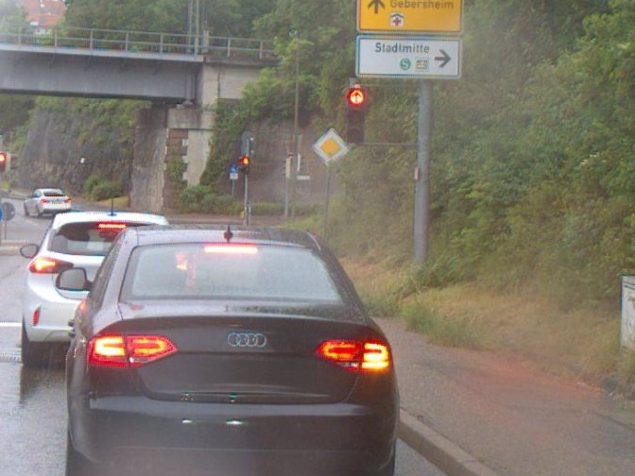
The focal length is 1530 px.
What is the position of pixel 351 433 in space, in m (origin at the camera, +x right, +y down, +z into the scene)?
(0.16, 0.90, 7.48)

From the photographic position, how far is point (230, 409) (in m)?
7.44

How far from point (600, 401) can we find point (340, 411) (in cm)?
541

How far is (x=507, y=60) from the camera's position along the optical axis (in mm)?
23332

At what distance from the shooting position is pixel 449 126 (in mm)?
26218

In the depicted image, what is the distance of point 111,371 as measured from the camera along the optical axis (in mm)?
7435

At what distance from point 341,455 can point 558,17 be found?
1672 centimetres

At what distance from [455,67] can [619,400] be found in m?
11.2

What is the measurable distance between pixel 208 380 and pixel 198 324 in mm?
264

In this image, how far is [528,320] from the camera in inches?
697

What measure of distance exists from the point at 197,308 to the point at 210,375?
1.03 ft

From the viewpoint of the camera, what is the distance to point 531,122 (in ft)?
71.1

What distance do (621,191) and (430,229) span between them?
337 inches

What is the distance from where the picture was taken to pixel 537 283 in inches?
777

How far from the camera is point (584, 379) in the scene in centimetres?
1423

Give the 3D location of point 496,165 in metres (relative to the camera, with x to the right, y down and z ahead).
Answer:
(2.65, -1.03, 23.14)

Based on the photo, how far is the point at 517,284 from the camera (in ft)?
67.1

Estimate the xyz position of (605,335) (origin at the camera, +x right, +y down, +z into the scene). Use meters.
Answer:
(2.71, 0.88, 14.89)
